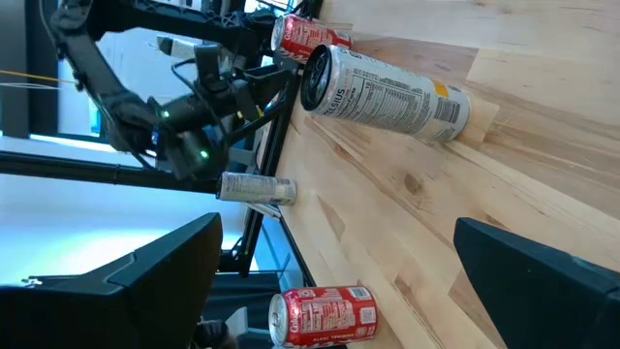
> Need to align with the pale can at (358,90): what's my horizontal and vertical correction? (Unit: centimetres) Just the number. Count right and up as positive.
+2.4, +3.1
> What left-right and up-down translation of the end effector aligns it with the red can at (322,316), leaving depth alone? (Unit: centimetres) Just the number. Count right and up as positive.
-0.3, -21.4
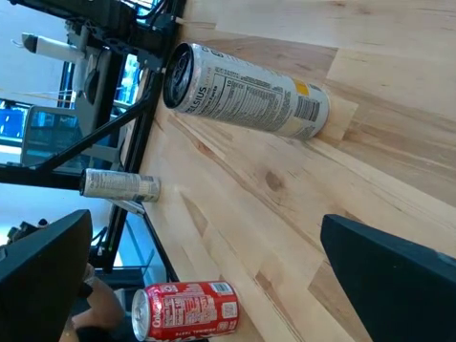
> Need to align with the grey can at (220,89): what's my horizontal and vertical correction? (Unit: centimetres) Just the number. Count right and up as positive.
+1.9, +3.1
> What left-right and up-down translation of the end effector aligns it with the red can at (184,311), leaving depth alone? (Unit: centimetres) Just the number. Count right and up as positive.
-1.0, -21.4
